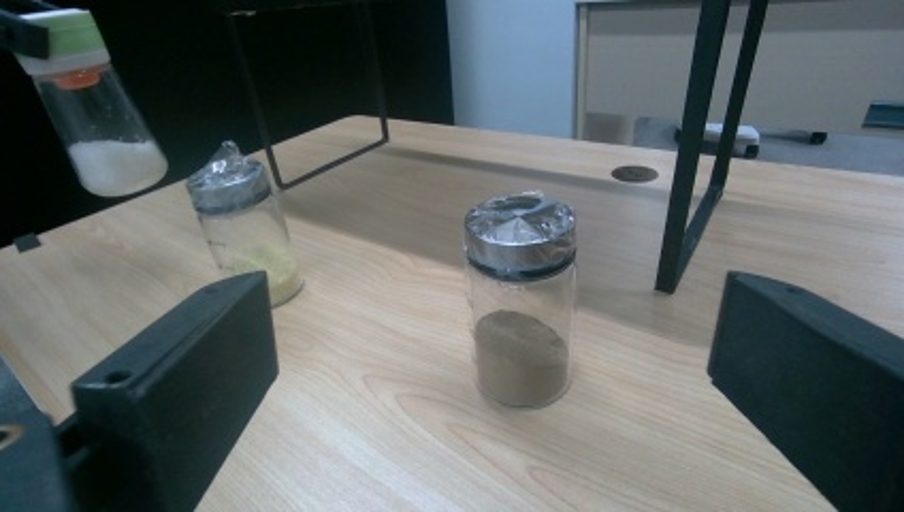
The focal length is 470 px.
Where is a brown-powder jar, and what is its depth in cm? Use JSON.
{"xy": [519, 297], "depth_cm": 23.4}
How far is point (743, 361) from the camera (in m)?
0.083
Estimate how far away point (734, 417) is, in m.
0.261
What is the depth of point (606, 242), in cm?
44.6
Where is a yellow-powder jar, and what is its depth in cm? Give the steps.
Location: (239, 222)
Opposite edges: (218, 151), (276, 307)
Size in the image = √((276 - 218)² + (307 - 151)²) = 166 px
True size ≈ 13.3 cm
Distance from the camera = focal length × true size / size in the image = 470 × 13.3 / 166 = 37.7 cm
